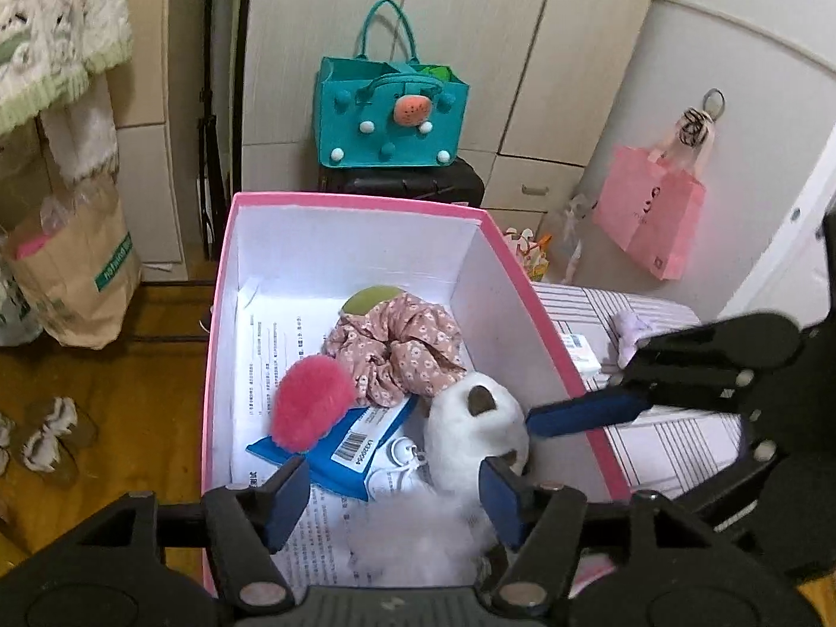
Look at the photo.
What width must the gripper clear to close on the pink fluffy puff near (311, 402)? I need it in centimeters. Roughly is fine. roughly 4 cm
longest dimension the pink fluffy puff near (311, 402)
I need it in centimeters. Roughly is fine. roughly 6 cm
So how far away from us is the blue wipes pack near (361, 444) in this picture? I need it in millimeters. roughly 274 mm
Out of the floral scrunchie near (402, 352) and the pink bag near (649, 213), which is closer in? the floral scrunchie
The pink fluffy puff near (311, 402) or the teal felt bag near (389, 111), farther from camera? the teal felt bag
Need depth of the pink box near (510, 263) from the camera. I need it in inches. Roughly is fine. roughly 12 in
